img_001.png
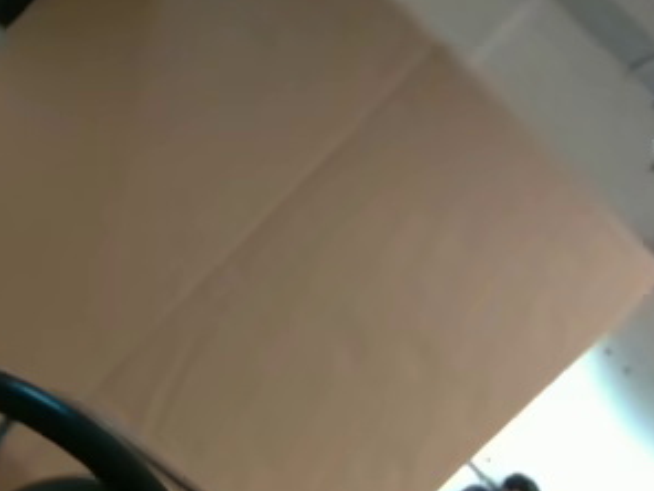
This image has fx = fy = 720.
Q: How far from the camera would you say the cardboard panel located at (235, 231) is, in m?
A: 0.919 m.
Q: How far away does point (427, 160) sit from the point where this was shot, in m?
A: 0.938 m.
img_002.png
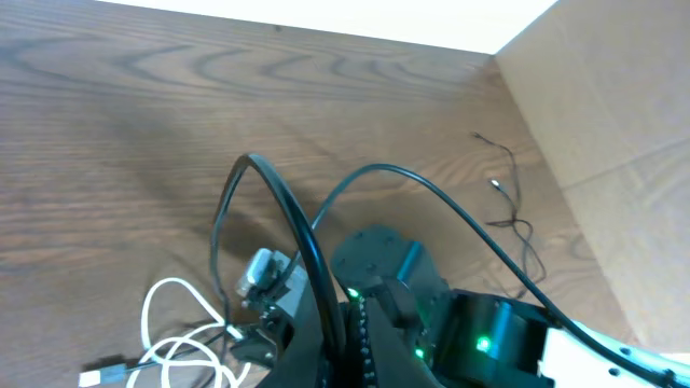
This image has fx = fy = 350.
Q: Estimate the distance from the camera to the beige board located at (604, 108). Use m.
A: 0.780 m.
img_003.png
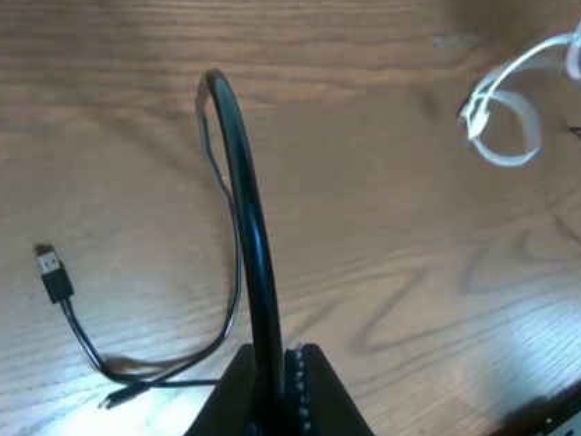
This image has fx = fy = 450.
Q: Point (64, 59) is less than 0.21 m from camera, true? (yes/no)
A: No.
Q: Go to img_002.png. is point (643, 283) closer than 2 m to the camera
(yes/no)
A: Yes.
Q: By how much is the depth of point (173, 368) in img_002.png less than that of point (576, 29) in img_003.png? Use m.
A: 0.235 m.
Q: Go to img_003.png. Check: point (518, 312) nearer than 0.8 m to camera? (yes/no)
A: Yes.
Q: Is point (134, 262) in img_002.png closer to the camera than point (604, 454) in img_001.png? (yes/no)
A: Yes.
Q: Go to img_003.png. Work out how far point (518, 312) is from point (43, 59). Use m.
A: 0.521 m.
